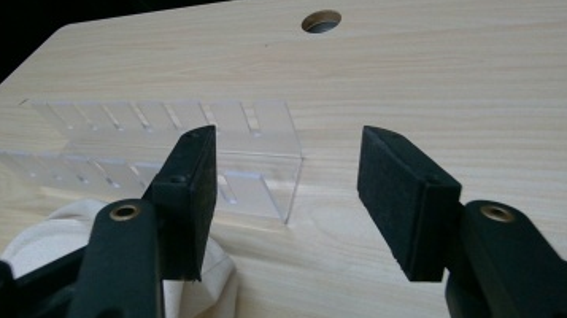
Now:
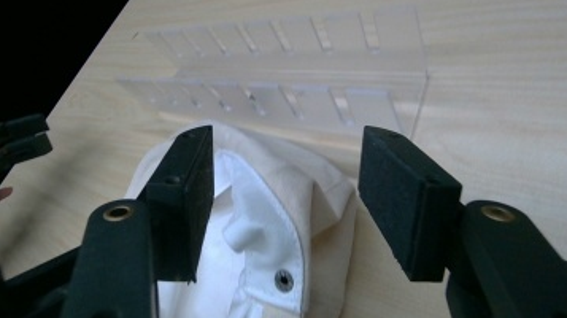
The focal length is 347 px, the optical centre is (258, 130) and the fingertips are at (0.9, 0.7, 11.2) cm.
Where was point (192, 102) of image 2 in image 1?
[79, 178]
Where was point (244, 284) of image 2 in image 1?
out of view
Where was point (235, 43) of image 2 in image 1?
[128, 119]
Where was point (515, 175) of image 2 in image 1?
[369, 247]
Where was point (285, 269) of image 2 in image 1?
out of view
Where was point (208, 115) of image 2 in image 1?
[96, 191]
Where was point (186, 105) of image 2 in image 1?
[72, 181]
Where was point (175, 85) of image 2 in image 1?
[59, 160]
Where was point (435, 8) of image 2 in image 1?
[308, 98]
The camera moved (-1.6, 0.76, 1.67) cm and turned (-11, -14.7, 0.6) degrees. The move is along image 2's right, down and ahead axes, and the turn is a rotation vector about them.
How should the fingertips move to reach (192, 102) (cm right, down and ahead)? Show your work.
Same point in image 1: (79, 178)
Lens distortion: small, but there's too little parallax to triangulate reliably
Estimated depth ≈ 33.6 cm
Right of the camera = (x − centre x) × depth ÷ focal length = (192 − 258) × 33.6 ÷ 347 = -6.4 cm
Down from the camera = (y − centre y) × depth ÷ focal length = (102 − 130) × 33.6 ÷ 347 = -2.7 cm
From the fingertips = (right, down, depth) − fingertips = (-6.4, -2.7, 33.6) − (0.9, 0.7, 11.2) = (-7.3, -3.4, 22.4) cm
If I closed now, would that point be between the fingertips? no
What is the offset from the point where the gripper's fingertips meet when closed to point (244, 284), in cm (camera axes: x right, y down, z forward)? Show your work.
Same point in image 1: out of view, so can't triangulate
Estimated depth ≈ 16.7 cm
Right of the camera = (x − centre x) × depth ÷ focal length = (244 − 258) × 16.7 ÷ 347 = -0.7 cm
Down from the camera = (y − centre y) × depth ÷ focal length = (284 − 130) × 16.7 ÷ 347 = 7.4 cm
From the fingertips = (right, down, depth) − fingertips = (-0.7, 7.4, 16.7) − (0.9, 0.7, 11.2) = (-1.6, 6.7, 5.5) cm
If I closed now, would that point be between the fingertips? no
